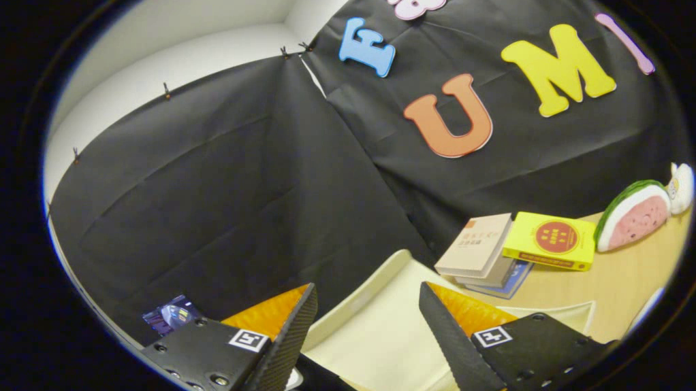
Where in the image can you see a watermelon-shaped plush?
[634,215]

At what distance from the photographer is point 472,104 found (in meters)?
0.632

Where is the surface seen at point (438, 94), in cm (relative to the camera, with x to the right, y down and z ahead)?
(33.9, -45.0, 70.9)

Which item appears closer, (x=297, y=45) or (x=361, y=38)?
(x=361, y=38)

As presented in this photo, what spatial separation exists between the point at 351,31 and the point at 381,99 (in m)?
0.462

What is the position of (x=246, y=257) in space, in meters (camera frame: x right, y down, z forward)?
(-0.418, 0.290, 0.796)

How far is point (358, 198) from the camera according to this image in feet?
3.298

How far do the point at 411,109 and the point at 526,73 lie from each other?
1.682ft

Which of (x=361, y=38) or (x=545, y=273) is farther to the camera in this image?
(x=361, y=38)

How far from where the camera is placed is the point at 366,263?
950 millimetres

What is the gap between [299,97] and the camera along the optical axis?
1.034m

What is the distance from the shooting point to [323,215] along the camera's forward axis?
949 mm

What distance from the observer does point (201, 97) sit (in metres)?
0.762

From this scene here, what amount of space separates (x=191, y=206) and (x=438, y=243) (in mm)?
1158

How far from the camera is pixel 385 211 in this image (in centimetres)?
101.7

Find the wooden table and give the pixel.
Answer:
(610,286)

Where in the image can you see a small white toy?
[679,187]

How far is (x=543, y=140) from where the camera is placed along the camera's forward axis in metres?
0.493

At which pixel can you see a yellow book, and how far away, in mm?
(550, 239), 374 mm

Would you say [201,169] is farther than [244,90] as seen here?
No

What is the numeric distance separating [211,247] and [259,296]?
30.7 cm
